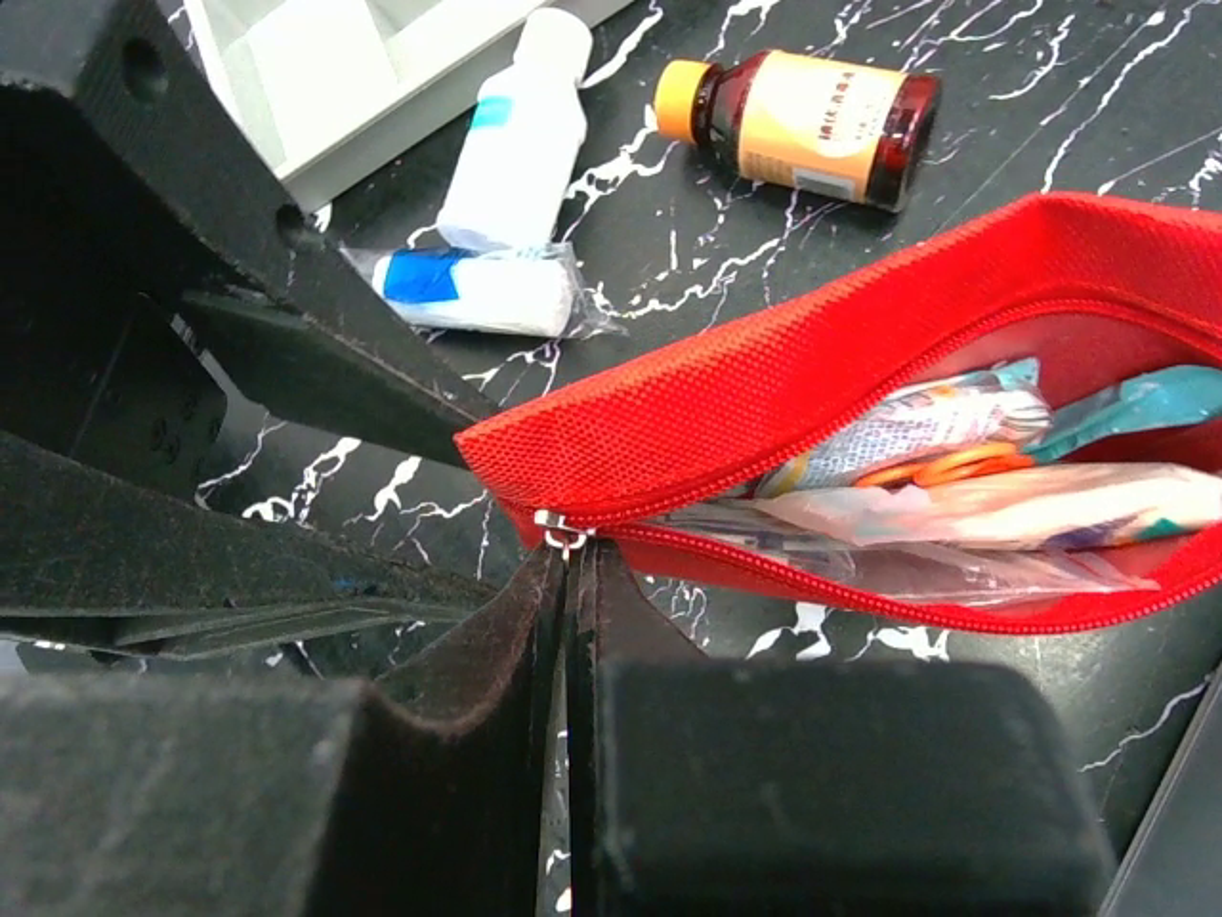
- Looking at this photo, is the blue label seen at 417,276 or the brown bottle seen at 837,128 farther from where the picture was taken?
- the blue label
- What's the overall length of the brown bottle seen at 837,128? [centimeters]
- 9.9 cm
